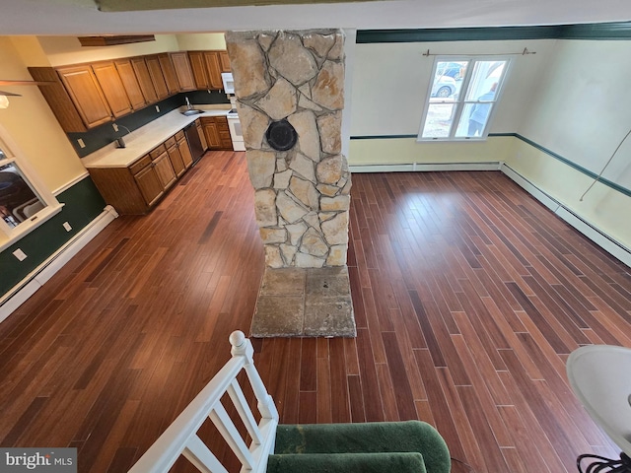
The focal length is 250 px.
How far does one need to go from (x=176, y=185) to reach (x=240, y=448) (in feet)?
15.4

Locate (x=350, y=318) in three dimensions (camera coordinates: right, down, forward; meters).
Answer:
(0.33, 0.77, 2.37)

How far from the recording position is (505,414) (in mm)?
1778

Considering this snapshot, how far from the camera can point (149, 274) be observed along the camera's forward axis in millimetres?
2922

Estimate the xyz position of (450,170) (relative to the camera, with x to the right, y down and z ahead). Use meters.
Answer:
(2.60, -1.27, 4.92)

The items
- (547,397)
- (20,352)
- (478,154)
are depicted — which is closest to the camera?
(547,397)

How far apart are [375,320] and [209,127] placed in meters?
5.54

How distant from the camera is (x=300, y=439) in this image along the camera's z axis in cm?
161

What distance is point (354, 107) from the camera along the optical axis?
14.3 ft

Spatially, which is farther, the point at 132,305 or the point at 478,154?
the point at 478,154

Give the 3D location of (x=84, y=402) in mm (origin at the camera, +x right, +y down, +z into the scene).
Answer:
(-1721, 1236, 1893)

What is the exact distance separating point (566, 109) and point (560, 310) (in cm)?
304

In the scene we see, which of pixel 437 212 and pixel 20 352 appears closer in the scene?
pixel 20 352

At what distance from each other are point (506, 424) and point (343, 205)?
2009 mm

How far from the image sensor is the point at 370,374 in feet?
6.59

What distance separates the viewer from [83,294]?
272 cm

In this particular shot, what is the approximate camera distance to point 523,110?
4348 millimetres

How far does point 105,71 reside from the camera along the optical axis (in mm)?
3611

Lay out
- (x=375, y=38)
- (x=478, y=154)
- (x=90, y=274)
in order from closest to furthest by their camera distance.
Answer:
(x=90, y=274) → (x=375, y=38) → (x=478, y=154)

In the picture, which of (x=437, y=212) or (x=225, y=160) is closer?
(x=437, y=212)

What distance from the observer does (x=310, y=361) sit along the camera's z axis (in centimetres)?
211

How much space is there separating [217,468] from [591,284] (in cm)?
369

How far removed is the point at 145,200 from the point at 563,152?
6140 mm
